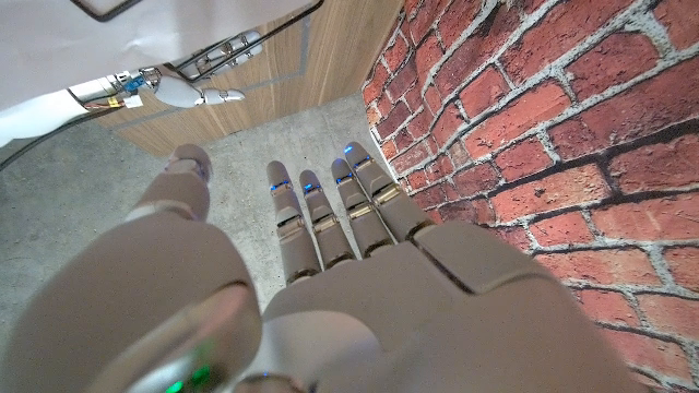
How far is the spot at (x=275, y=131) from where the picture was taken?
About 84.4 centimetres.
Which is closest to the camera between the spot at (x=443, y=61) and the spot at (x=324, y=58)?
The spot at (x=443, y=61).
What distance separates the spot at (x=554, y=44) from the camera?
About 34.7 centimetres.
